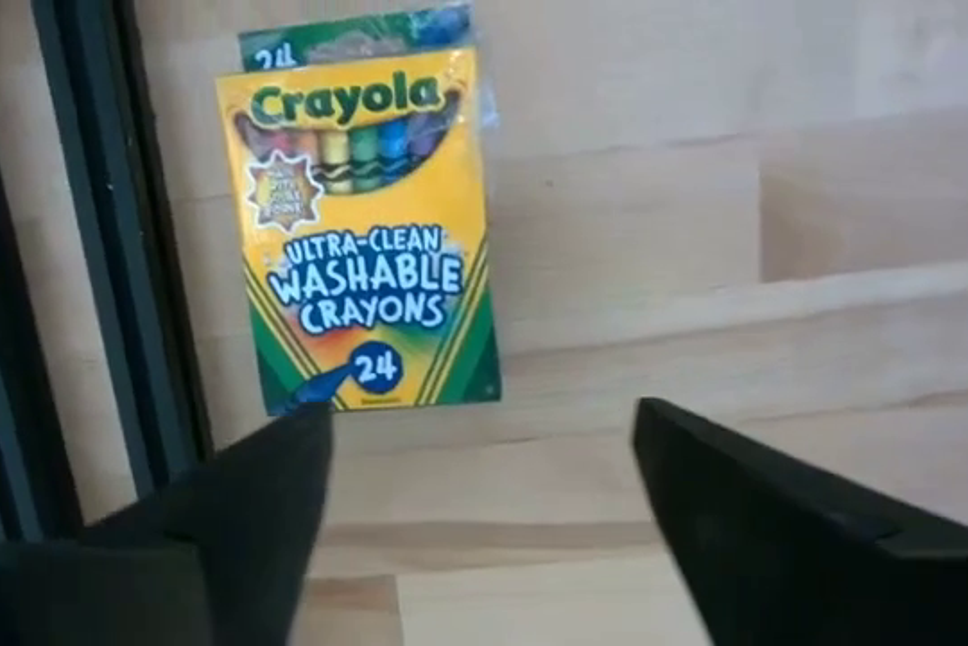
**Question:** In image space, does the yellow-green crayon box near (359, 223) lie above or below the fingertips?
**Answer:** Above.

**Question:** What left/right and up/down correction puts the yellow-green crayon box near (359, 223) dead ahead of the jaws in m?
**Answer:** Left by 0.029 meters, up by 0.028 meters.

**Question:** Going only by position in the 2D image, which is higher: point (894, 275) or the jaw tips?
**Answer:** Point (894, 275).

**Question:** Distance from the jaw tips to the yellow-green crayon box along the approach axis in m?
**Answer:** 0.066 meters.

